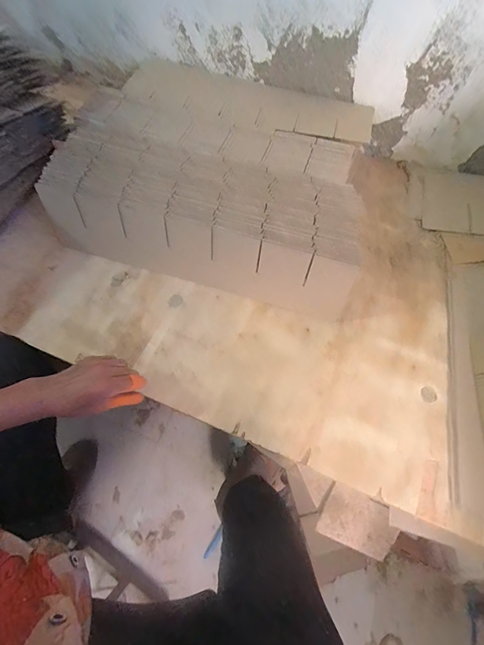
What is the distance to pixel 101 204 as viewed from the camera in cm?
57.6

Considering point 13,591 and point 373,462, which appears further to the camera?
point 373,462

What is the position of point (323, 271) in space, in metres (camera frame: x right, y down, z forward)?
(0.133, -0.084, 0.518)

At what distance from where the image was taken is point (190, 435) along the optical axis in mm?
814

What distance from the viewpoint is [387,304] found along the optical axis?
61.1cm

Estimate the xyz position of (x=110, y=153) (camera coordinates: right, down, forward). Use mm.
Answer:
(-244, -314, 592)

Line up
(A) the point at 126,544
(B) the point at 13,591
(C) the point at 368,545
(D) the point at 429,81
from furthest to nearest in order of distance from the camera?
(A) the point at 126,544, (D) the point at 429,81, (C) the point at 368,545, (B) the point at 13,591

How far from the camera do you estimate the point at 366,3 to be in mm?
569

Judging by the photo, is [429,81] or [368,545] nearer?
[368,545]

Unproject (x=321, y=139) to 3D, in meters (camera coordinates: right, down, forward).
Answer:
(0.155, -0.357, 0.621)

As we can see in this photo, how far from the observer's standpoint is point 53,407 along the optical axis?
40.4cm

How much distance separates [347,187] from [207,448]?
0.663m

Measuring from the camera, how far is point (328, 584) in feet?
2.234

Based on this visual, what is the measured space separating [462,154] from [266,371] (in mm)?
663

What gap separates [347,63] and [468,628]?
1159 mm

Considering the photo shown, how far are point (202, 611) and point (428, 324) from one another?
0.544m

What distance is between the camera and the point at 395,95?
0.665 m

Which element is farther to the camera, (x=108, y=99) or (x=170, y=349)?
(x=108, y=99)

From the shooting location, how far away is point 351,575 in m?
0.688

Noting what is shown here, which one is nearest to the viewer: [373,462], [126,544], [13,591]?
[13,591]

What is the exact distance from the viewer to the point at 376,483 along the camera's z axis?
18.13 inches

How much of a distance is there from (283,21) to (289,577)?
937 millimetres

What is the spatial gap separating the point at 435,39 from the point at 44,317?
0.868 m
